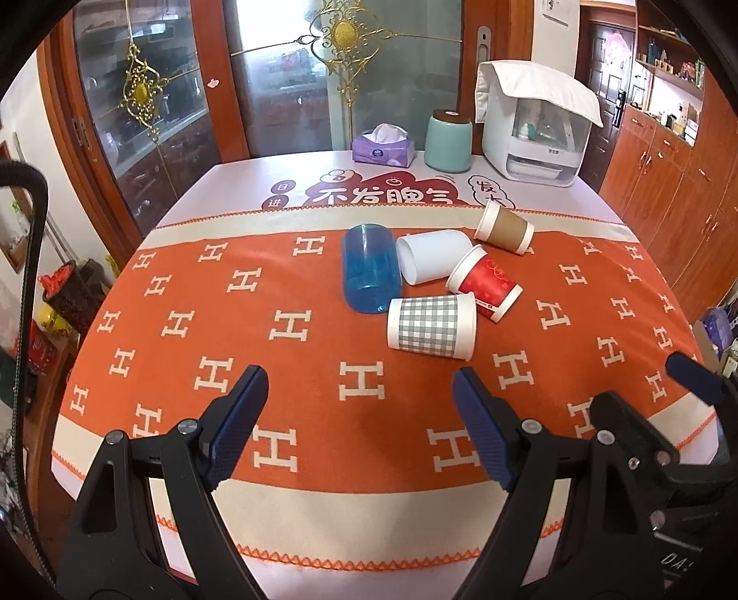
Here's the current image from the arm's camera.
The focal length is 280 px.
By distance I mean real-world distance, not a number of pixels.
The estimated distance from the spot at (254, 440) to the spot at (290, 87) is 79.5 cm.
Seen from the camera, the spot at (541, 321) lies further off than the spot at (530, 380) by about 5.2 cm.
The photo places the spot at (254, 440) at a depth of 24.8 cm.
Between the spot at (290, 87) and the spot at (291, 336), the object deeper in the scene is the spot at (290, 87).
The spot at (291, 336) and the spot at (407, 254) sit about 17.9 cm from each other.
The photo places the spot at (407, 254) at a depth of 36.1 cm.
The estimated distance from the spot at (541, 321) to the spot at (530, 380) is 9.5 cm.
The camera is separated from the spot at (540, 183) by 59.3 cm.
